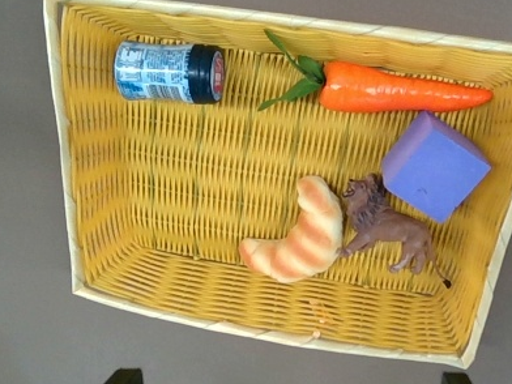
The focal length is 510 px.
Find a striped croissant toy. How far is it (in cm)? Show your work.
Location: (291, 259)
Edges: (267, 273), (337, 198)
Size in the image = sqrt((337 - 267)**2 + (273 - 198)**2) = 103 px
Actual size ~ 10.0 cm
Depth = focal length * actual size / size in the image = 510 * 10.0 / 103 = 49.5 cm
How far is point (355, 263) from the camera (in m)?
0.51
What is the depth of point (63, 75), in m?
0.40
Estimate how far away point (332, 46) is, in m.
0.39
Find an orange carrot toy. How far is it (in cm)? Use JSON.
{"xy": [352, 86], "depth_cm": 40.6}
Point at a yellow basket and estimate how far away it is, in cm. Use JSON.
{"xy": [169, 180], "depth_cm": 49.2}
